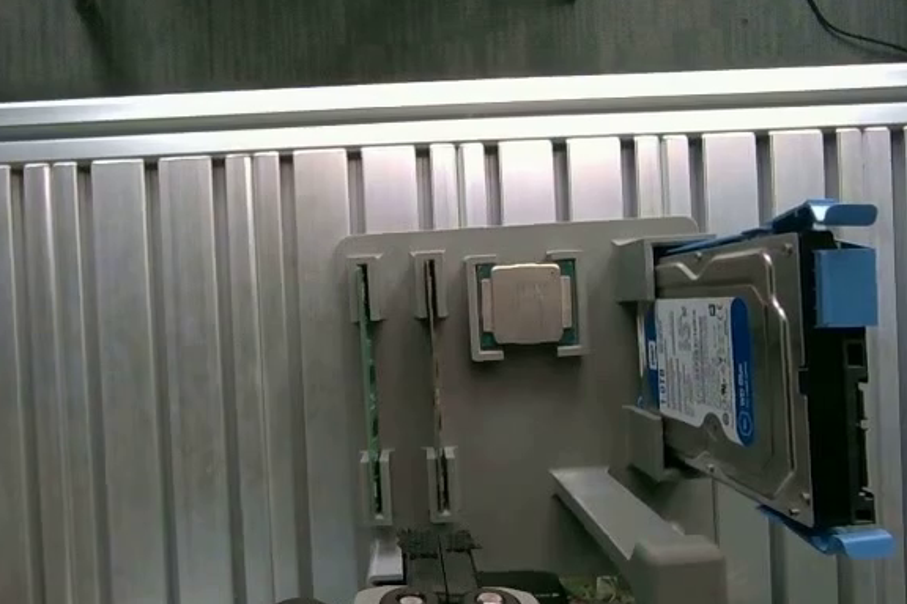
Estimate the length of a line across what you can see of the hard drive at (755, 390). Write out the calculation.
Physical size ≈ 10.1 cm
Opposite edges: (747, 238), (761, 502)
Size in the image = √((761 - 747)² + (502 - 238)²) = 264 px
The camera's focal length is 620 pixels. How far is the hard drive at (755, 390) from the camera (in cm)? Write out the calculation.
Distance from the camera = focal length · physical size / size in the image = 620 · 10.1 / 264 = 23.7 cm
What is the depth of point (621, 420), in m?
0.36
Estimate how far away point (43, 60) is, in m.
1.20
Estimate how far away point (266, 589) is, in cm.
36.1
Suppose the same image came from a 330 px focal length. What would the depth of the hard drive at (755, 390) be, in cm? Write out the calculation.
Distance from the camera = focal length · physical size / size in the image = 330 · 10.1 / 264 = 12.6 cm
